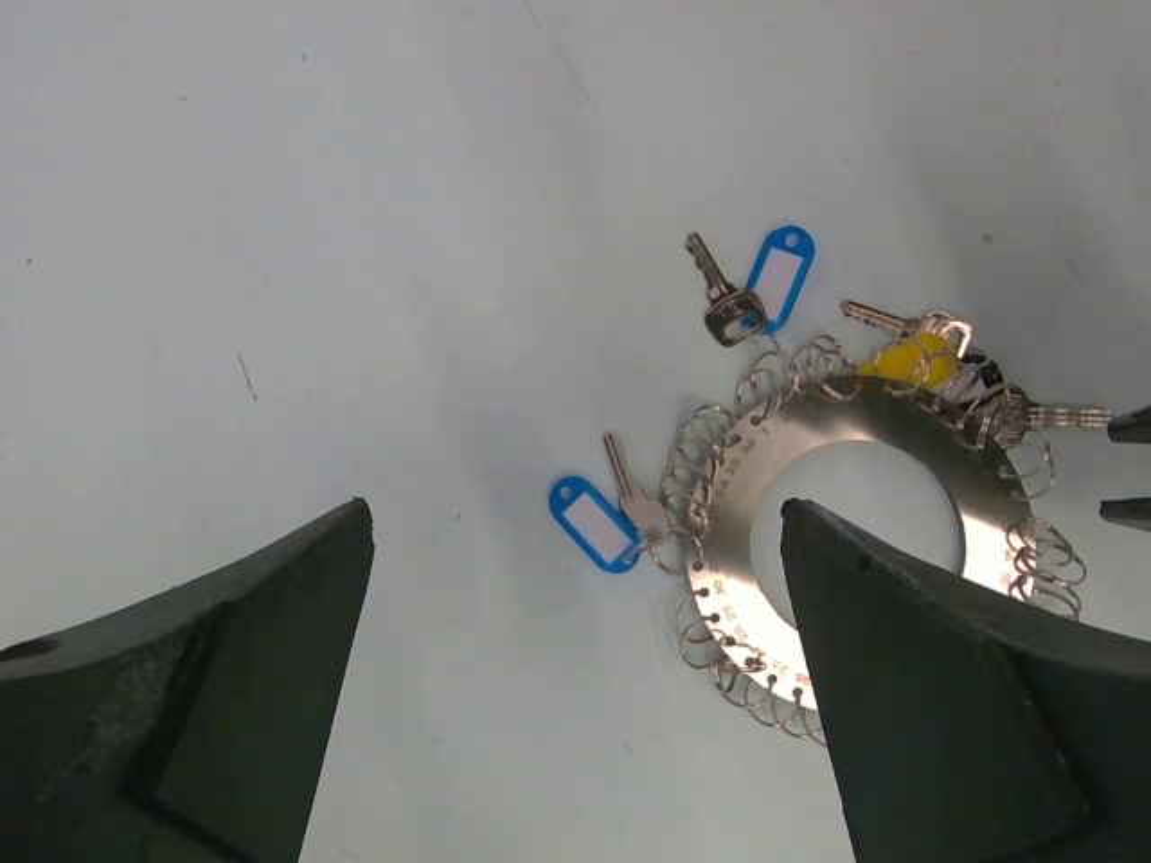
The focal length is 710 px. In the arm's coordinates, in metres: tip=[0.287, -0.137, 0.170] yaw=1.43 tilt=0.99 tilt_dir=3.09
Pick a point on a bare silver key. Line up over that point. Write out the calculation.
Bare silver key: at (650, 516)
Where the gripper would land: (626, 514)
Offset right in the image ~ 0.010 m
Offset up in the image ~ -0.002 m
Image right, in the arm's axes = (cos(yaw), sin(yaw)) = (cos(1.43), sin(1.43)) = (0.140, 0.990)
Image up, in the arm's axes = (-sin(yaw), cos(yaw)) = (-0.990, 0.140)
Move = offset right * image right + offset up * image up = 0.010 * (0.140, 0.990) + (-0.002) * (-0.990, 0.140) = (0.003, 0.010) m
Target = tip + move = (0.287, -0.137) + (0.003, 0.010) = (0.290, -0.127) m
Distance to move = sqrt(0.003**2 + 0.010**2) = 0.010 m
Already lined up (within 0.02 m)? 0.010 < 0.02, so yes
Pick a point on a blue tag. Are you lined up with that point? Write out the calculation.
Blue tag: at (594, 522)
Where the gripper would land: (626, 514)
Offset right in the image ~ -0.014 m
Offset up in the image ~ -0.003 m
Image right, in the arm's axes = (cos(yaw), sin(yaw)) = (cos(1.43), sin(1.43)) = (0.140, 0.990)
Image up, in the arm's axes = (-sin(yaw), cos(yaw)) = (-0.990, 0.140)
Move = offset right * image right + offset up * image up = -0.014 * (0.140, 0.990) + (-0.003) * (-0.990, 0.140) = (0.001, -0.014) m
Target = tip + move = (0.287, -0.137) + (0.001, -0.014) = (0.288, -0.151) m
Distance to move = sqrt(0.001**2 + (-0.014)**2) = 0.014 m
Lined up (within 0.02 m)? 0.014 < 0.02, so yes
